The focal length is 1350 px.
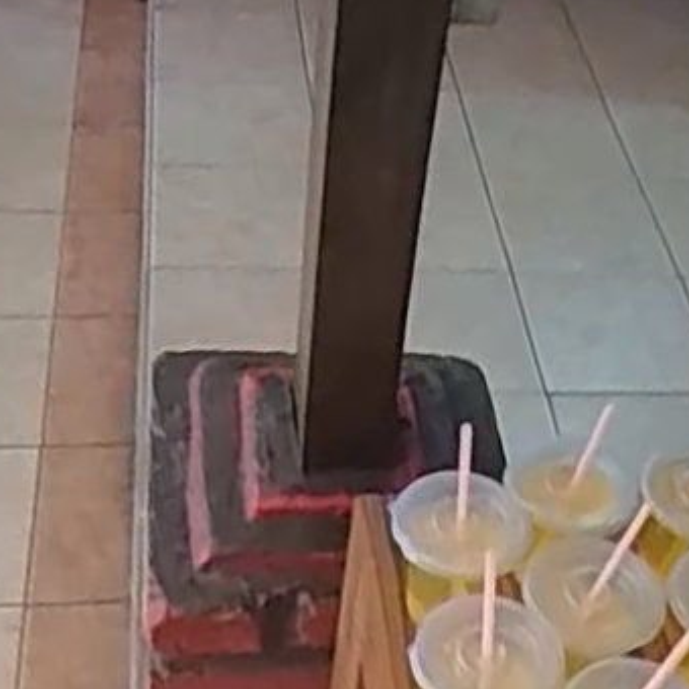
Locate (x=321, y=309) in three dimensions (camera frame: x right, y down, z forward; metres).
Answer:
(-0.018, -0.028, 1.111)

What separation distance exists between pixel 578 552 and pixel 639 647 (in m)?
0.086

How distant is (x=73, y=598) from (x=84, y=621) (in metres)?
0.041

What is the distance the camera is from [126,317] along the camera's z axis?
2.145 meters

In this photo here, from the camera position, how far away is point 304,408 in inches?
47.56

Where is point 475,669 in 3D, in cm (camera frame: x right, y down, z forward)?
(7.9, 19.6, 80.6)

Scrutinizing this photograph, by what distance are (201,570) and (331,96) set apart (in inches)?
16.10

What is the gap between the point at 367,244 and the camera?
107.6cm

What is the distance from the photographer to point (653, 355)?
2.041 meters

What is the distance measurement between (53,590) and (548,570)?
105.3 cm

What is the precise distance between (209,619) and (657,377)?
3.568 ft

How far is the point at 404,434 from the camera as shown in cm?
121.2

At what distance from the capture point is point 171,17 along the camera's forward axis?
2751 mm

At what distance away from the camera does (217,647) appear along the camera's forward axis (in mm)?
1136

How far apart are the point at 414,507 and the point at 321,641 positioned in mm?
290

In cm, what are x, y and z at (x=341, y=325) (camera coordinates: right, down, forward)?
(-0.2, -1.5, 113.1)

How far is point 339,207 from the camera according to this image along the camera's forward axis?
3.437ft

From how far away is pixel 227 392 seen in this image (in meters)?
1.254
